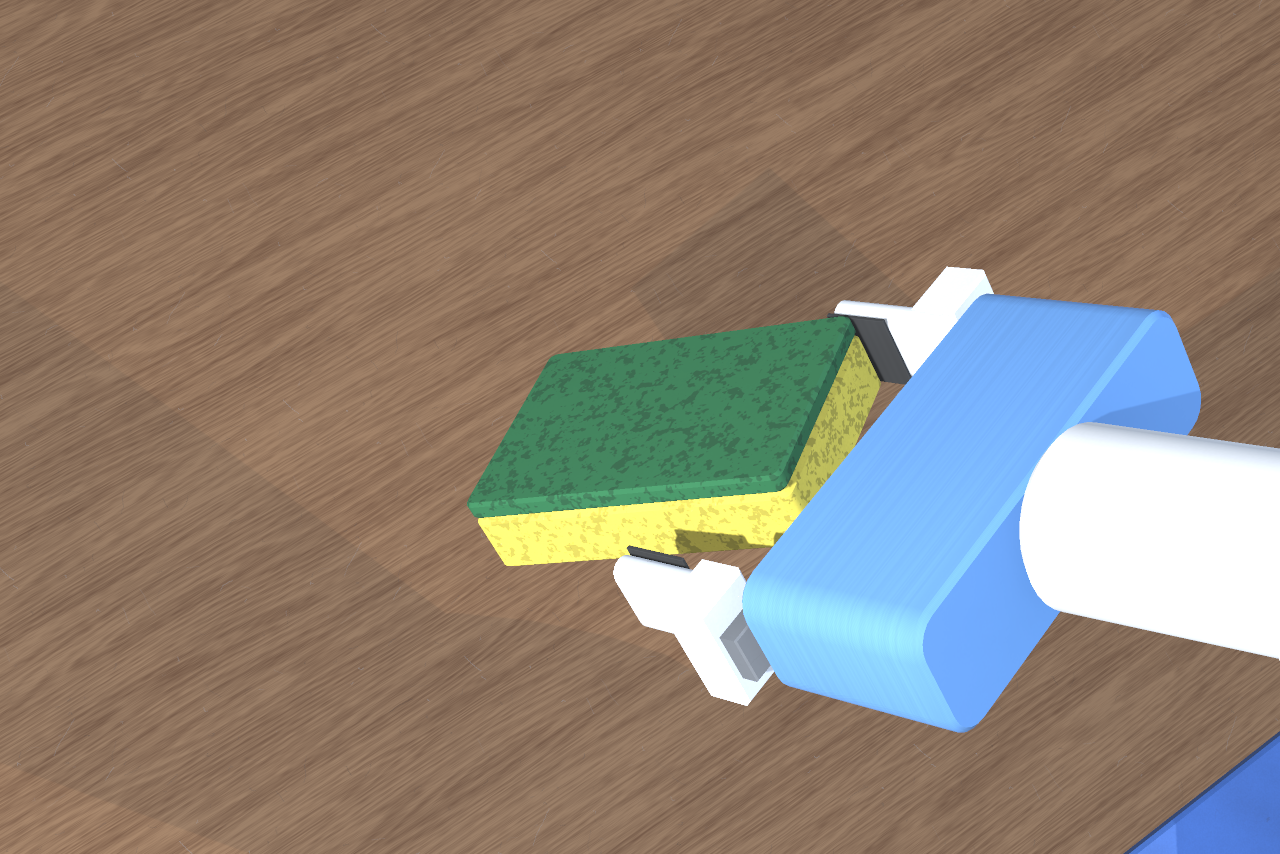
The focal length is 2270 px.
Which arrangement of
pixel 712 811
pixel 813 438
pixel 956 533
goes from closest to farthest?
pixel 956 533 → pixel 813 438 → pixel 712 811

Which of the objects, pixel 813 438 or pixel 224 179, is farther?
pixel 224 179

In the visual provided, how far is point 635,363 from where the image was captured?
26.37 inches

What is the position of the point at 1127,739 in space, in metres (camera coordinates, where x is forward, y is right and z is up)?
(1.789, 0.384, -0.246)

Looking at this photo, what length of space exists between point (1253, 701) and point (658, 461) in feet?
4.287

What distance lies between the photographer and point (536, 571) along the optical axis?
5.771 ft

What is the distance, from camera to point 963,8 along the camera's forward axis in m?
2.030

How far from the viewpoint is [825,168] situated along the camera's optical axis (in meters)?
1.942

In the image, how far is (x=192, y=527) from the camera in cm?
172.6

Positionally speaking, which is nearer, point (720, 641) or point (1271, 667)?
point (720, 641)

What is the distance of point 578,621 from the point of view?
174.9cm

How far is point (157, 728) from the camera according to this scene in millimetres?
1663

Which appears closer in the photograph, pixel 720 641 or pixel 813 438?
pixel 720 641

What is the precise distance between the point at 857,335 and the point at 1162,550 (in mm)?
157

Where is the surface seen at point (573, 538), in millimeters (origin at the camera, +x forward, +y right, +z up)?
(643, -19, -32)

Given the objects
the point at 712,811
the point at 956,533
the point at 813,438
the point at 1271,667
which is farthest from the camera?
the point at 1271,667

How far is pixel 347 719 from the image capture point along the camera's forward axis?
1690 millimetres

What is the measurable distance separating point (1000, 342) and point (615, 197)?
1325 mm

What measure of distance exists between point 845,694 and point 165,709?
119.3 centimetres

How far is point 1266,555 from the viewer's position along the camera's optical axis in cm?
48.9

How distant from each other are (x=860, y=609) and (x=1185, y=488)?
0.080 m

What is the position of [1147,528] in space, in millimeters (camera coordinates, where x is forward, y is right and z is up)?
(511, 114, -23)

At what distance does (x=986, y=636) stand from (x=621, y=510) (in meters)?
0.129
